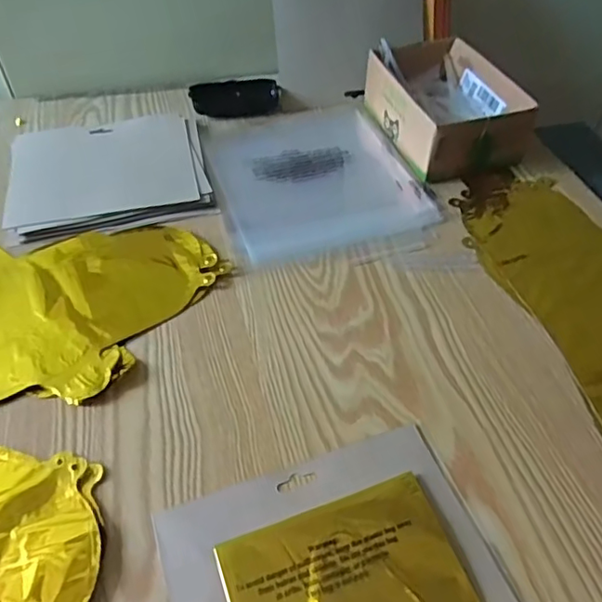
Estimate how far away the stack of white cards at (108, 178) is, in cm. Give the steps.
Edge pixels: (5, 195), (204, 163)
True size ≈ 22.0 cm
Apparent size = √((204 - 5)² + (195 - 163)²) = 202 px
Focal length ≈ 560 px
Depth = focal length × true size / apparent size = 560 × 22.0 / 202 = 61.0 cm
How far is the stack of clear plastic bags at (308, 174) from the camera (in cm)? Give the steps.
Edge pixels: (229, 232), (423, 183)
True size ≈ 22.3 cm
Apparent size = √((423 - 229)² + (232 - 183)²) = 200 px
Depth = focal length × true size / apparent size = 560 × 22.3 / 200 = 62.4 cm
